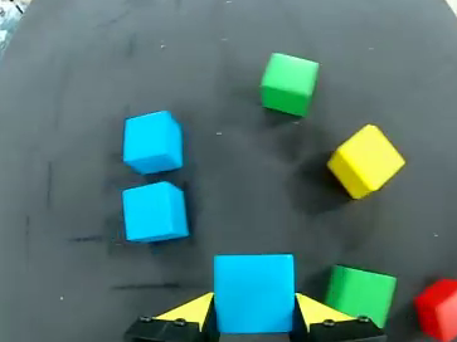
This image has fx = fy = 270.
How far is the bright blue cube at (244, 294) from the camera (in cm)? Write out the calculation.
True size: about 3.2 cm
Endpoints: (214, 294), (295, 294)
Size in pixels = 295 - 214 = 81 px
Depth = focal length * true size / size in pixels = 270 * 3.2 / 81 = 10.7 cm
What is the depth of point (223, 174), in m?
0.175
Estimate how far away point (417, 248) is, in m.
0.158
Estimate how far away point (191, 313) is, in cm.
8.6
